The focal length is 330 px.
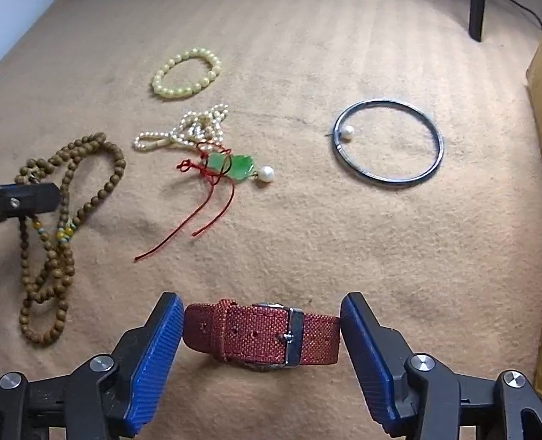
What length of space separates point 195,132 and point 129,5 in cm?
28.8

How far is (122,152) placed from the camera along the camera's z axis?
0.698ft

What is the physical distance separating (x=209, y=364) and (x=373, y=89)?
7.93 inches

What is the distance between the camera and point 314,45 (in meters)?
0.241

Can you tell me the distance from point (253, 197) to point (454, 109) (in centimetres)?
15.4

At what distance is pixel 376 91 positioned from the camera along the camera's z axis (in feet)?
0.691

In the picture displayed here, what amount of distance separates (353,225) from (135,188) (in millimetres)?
135

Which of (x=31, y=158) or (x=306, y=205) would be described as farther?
(x=31, y=158)

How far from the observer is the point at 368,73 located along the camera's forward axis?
8.66 inches

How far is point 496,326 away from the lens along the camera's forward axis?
0.440 ft

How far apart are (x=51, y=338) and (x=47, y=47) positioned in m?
0.390

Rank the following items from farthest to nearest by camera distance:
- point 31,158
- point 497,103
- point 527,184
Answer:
1. point 31,158
2. point 497,103
3. point 527,184

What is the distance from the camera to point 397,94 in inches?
8.16

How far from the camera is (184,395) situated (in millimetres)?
140

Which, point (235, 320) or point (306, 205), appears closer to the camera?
point (235, 320)

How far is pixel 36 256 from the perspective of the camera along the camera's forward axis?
0.611 ft

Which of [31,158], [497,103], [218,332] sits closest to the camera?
[218,332]

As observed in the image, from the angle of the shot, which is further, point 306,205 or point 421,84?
point 421,84

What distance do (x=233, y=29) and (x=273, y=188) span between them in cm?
18.2

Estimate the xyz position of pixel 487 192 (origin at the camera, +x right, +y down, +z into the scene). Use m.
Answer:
(0.129, -0.015, 0.166)

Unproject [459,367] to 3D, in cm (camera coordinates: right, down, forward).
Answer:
(9.2, 7.2, 12.9)

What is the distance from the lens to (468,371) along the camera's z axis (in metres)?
0.128

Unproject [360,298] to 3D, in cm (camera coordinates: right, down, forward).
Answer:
(3.1, 2.7, 11.0)
